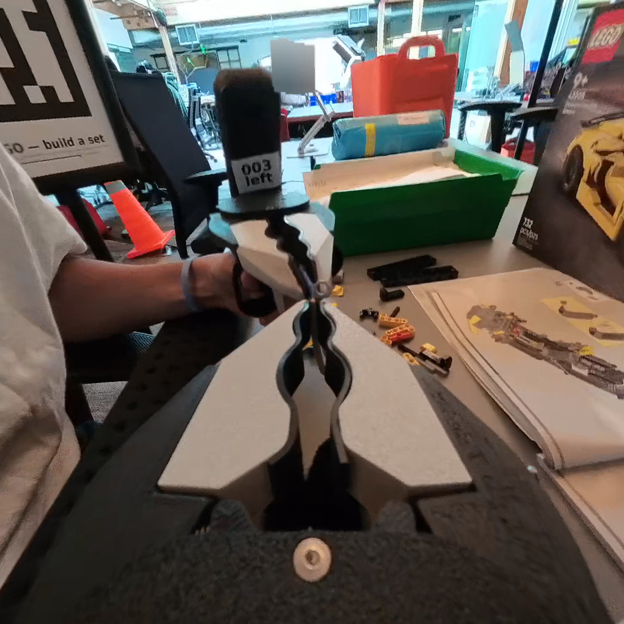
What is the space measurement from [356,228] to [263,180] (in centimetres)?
23.9

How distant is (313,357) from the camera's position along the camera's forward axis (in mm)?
330

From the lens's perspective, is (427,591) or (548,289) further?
(548,289)

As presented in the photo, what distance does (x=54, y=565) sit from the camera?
0.163ft

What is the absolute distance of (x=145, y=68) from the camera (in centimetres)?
504.0

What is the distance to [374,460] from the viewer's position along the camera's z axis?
6.6 cm

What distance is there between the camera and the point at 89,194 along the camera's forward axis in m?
3.535

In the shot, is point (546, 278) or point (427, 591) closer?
point (427, 591)

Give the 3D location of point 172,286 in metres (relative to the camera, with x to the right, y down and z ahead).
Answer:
(-0.154, -0.026, 0.363)

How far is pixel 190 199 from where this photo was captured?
1318mm

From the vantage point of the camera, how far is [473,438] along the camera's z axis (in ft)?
0.232

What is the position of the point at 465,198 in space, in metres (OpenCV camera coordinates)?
(0.225, -0.162, 0.484)

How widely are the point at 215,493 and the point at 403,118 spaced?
1.290 meters

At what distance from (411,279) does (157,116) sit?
127.6cm

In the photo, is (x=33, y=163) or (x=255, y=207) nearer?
(x=255, y=207)

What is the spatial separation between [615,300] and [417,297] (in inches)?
8.38

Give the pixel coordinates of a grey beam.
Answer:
(318, 351)

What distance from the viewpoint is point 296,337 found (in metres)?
0.109
